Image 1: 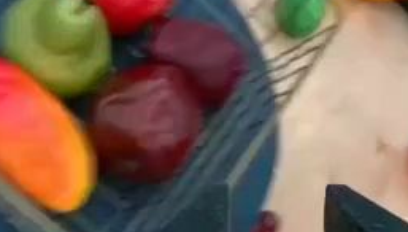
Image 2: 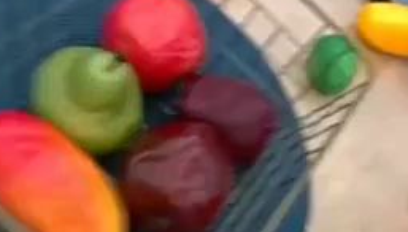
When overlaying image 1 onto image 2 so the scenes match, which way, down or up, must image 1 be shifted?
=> down
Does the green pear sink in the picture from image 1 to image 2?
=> yes
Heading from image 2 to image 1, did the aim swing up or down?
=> down
